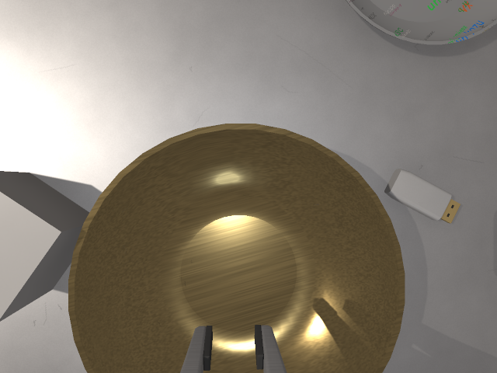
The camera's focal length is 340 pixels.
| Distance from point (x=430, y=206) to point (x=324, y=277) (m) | 0.081 |
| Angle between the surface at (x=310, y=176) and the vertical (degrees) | 44 |
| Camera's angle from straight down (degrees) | 4 |
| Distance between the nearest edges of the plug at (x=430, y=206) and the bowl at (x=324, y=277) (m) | 0.034 |
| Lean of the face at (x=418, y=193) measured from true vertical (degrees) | 90 |
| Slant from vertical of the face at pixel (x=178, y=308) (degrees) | 87 |
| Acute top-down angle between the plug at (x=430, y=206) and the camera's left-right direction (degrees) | 27 |
